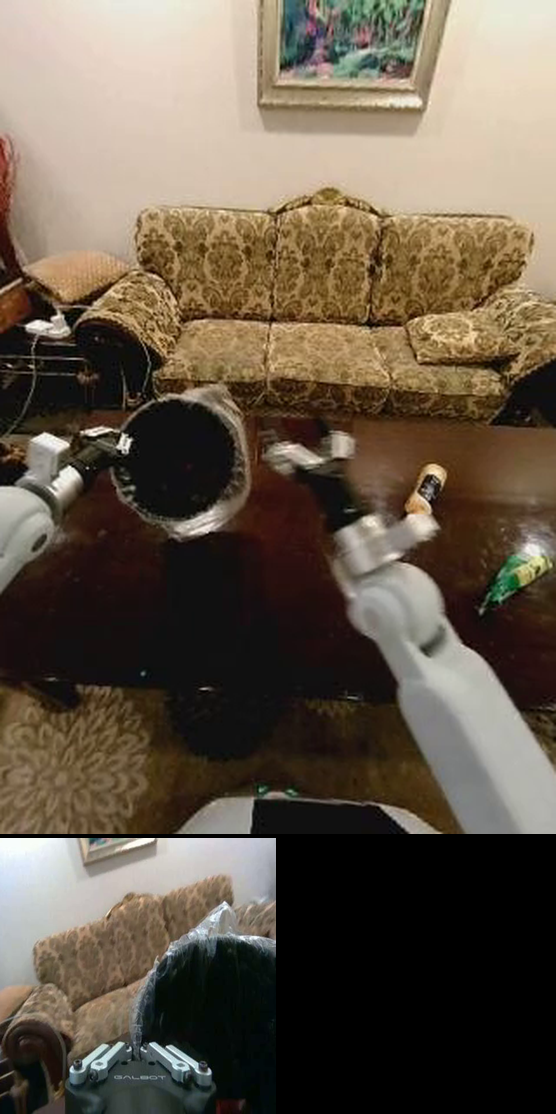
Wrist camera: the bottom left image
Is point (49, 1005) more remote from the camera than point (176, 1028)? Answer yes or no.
Yes.
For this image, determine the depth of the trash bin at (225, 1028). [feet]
1.1 ft.
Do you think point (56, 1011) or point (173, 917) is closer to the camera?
Point (56, 1011).
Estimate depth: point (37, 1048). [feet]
3.7 ft.
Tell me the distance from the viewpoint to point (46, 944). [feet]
5.3 ft.
